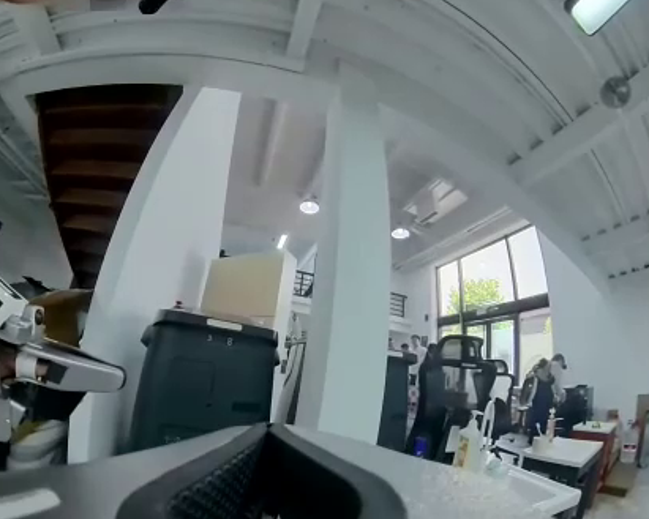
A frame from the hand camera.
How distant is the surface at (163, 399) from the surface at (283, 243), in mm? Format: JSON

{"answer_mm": 6397}

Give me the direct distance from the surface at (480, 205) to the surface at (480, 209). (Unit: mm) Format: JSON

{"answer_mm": 76}

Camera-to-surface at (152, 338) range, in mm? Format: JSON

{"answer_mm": 709}

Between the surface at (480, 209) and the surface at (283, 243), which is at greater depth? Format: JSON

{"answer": "surface at (283, 243)"}

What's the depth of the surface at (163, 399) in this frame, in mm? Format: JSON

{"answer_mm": 609}

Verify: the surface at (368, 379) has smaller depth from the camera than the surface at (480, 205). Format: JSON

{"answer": true}

